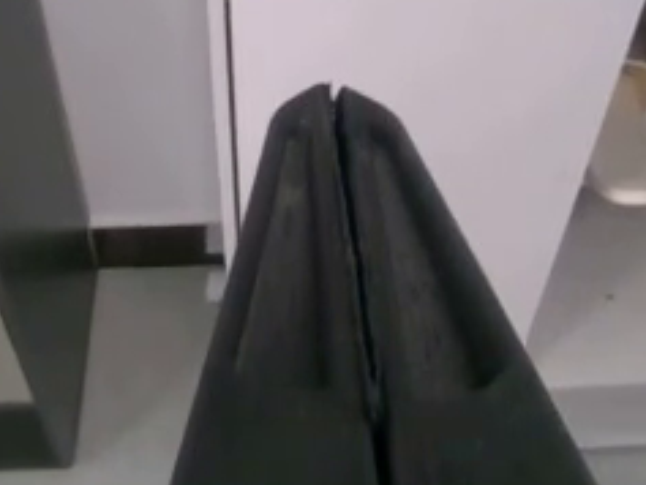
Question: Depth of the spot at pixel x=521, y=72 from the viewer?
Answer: 55.0 cm

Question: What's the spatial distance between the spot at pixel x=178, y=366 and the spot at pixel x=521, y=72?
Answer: 60.5 cm

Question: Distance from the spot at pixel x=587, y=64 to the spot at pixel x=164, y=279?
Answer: 66.3 cm

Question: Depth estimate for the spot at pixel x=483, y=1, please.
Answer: 50.2 cm

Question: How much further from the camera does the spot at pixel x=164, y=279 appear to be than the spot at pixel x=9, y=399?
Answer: 28.4 cm

